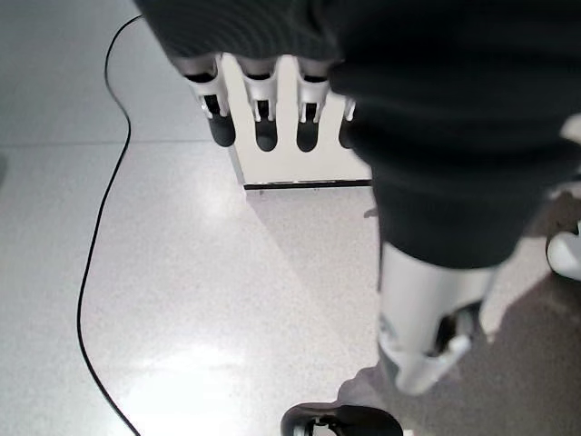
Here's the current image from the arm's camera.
[INFO] the pale floor near (x=182, y=300) camera distance: 52 cm.
[INFO] the spot at (x=51, y=340) camera depth: 50 cm.
[INFO] foreground pick, the spot at (x=38, y=226) vs the spot at (x=507, y=351): The spot at (x=507, y=351).
